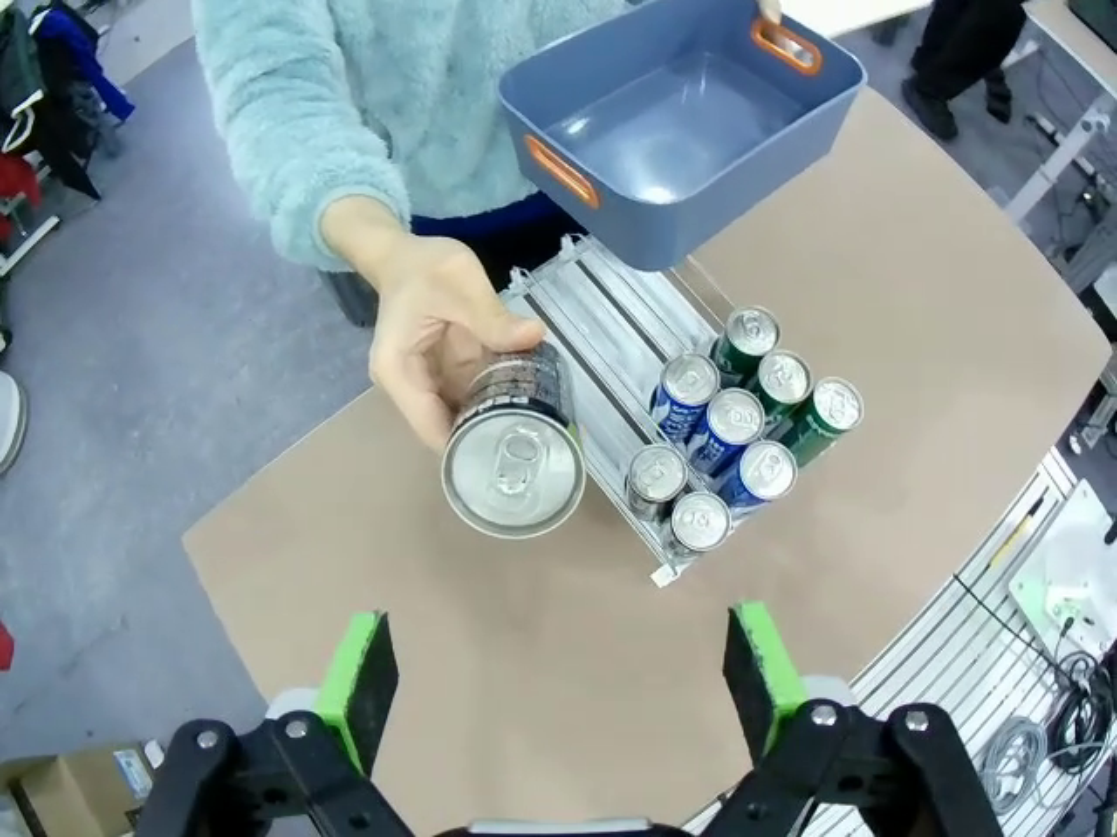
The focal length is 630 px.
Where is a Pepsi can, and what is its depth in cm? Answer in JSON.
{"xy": [761, 478], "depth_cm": 51.7}
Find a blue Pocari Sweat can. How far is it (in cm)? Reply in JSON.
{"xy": [688, 382], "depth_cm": 54.8}
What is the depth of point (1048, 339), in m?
0.688
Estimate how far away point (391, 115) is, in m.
0.572
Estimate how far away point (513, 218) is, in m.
0.814
